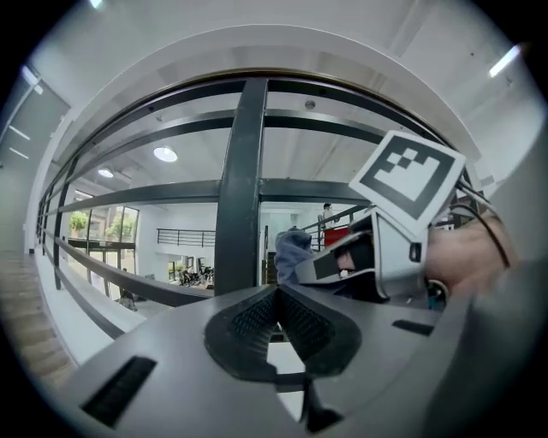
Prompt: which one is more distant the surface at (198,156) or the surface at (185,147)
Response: the surface at (198,156)

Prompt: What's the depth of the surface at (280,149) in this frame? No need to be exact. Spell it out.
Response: four hundred twenty-five centimetres

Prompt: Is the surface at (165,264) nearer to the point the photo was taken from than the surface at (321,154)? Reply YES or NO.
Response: NO

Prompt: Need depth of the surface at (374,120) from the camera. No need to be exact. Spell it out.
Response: two hundred thirty-seven centimetres

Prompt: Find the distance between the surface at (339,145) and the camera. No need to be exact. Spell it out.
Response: three hundred sixty-two centimetres

